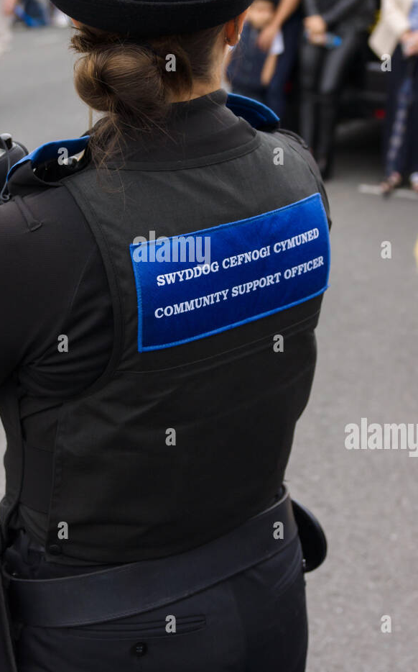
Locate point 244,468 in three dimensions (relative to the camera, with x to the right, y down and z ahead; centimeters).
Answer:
(5, 19, 175)

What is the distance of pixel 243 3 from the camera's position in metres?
1.60

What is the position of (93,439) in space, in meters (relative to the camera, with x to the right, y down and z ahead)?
(-0.15, 0.14, 1.60)

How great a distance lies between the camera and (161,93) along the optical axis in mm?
1556

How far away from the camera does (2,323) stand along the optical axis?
156 cm

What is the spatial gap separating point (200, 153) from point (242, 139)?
9 centimetres

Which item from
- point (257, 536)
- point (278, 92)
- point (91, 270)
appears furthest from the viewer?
point (278, 92)

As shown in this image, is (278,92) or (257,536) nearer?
(257,536)

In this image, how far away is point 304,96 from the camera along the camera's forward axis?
326 inches

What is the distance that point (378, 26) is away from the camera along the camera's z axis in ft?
26.6

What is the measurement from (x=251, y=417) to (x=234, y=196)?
32 centimetres

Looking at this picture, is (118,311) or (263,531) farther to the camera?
(263,531)

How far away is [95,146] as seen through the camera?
62.0 inches

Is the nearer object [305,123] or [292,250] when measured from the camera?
[292,250]

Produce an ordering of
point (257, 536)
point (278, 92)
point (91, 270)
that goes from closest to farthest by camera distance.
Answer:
1. point (91, 270)
2. point (257, 536)
3. point (278, 92)

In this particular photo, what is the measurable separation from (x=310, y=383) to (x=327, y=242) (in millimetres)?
228

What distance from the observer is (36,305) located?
1.54 metres

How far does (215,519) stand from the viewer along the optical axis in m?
1.74

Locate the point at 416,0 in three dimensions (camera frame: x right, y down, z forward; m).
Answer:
(1.35, -2.19, 7.88)

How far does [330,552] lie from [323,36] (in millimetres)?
4972

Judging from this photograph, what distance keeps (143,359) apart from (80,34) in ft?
1.44

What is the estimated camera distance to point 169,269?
5.17ft

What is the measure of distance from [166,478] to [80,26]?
0.61 m
